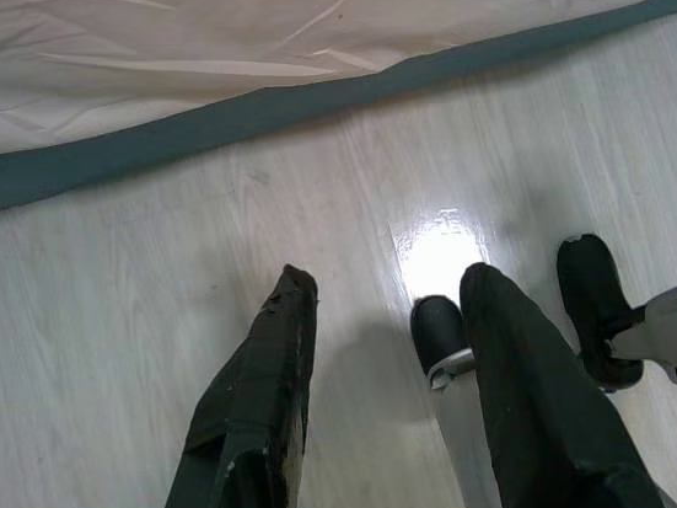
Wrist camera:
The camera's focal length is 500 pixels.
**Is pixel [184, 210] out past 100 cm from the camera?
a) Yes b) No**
b) No

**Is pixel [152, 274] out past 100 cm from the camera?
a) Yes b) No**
b) No

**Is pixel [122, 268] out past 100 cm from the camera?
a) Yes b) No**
b) No

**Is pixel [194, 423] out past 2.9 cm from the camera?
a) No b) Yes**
b) Yes

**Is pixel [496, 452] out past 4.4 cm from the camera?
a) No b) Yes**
b) Yes

